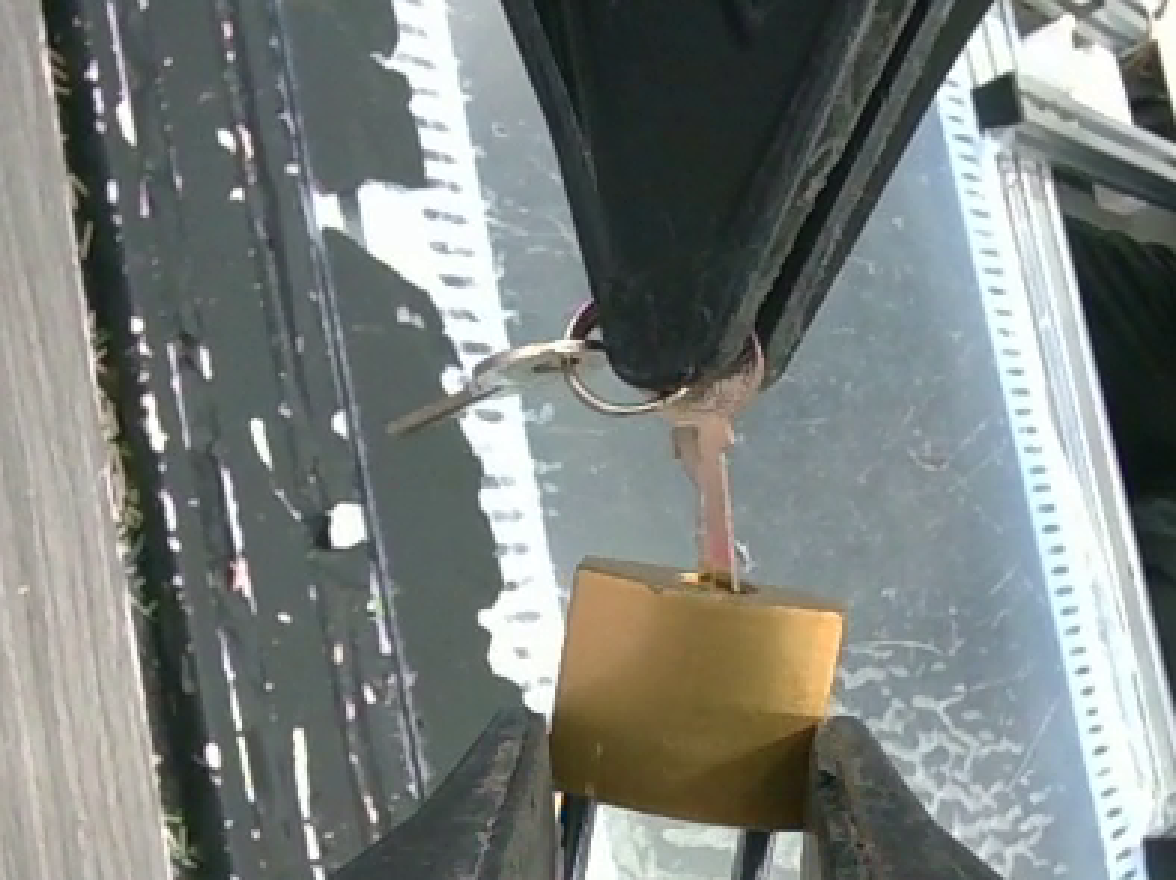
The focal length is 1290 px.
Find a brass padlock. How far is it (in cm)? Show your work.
Pixel: (699, 660)
Endpoints: (562, 672), (819, 723)
Span in pixels = √((819 − 562)² + (723 − 672)²) = 262 px
Actual span ≈ 2.9 cm
Depth = focal length × actual span / span in pixels = 1290 × 2.9 / 262 = 14.3 cm
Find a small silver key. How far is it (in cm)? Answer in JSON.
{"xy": [699, 419], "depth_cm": 13.5}
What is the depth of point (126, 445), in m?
0.328
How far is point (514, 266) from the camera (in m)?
0.434
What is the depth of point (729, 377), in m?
0.133
